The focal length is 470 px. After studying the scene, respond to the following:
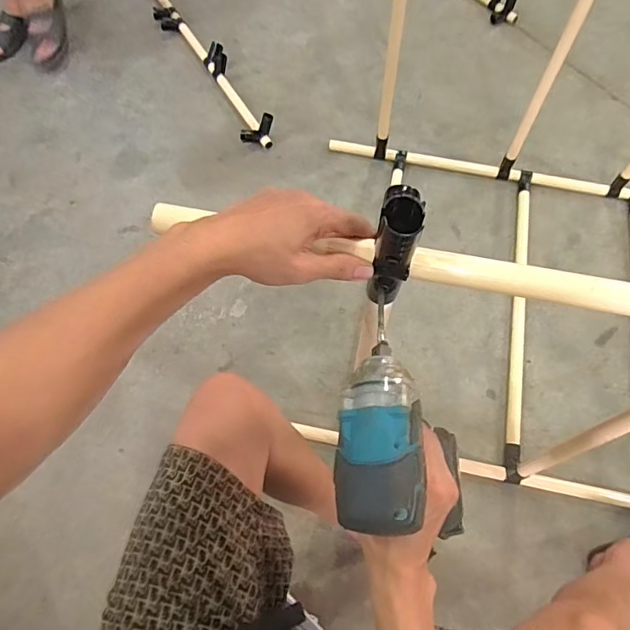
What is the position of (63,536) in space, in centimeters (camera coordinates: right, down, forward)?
(-49.9, 44.4, 91.6)

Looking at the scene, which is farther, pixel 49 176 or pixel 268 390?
pixel 49 176

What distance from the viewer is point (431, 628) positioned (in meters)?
0.349

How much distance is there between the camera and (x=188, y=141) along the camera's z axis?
141.9 centimetres

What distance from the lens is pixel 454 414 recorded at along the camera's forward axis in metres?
1.019

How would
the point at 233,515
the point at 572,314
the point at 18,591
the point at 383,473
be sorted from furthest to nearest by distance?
the point at 572,314, the point at 18,591, the point at 233,515, the point at 383,473

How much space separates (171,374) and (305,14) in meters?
1.372

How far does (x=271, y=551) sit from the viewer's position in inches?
21.24

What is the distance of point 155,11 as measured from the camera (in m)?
1.646

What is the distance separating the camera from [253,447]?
0.587m

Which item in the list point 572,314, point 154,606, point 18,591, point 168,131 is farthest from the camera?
point 168,131

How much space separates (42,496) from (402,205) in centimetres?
97.4

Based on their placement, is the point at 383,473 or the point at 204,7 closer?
the point at 383,473

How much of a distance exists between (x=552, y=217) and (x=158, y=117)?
1.185m

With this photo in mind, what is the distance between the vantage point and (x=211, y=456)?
20.81 inches

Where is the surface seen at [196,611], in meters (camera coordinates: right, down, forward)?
(-0.117, 0.295, 0.446)

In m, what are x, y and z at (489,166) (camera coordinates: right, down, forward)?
(0.516, -0.431, 1.383)

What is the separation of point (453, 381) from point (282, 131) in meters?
0.877

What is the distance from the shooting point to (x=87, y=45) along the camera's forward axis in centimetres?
161.5

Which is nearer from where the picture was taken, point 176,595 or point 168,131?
point 176,595

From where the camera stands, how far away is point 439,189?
1.284m

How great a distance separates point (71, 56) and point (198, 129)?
527mm

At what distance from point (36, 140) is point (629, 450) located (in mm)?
1764
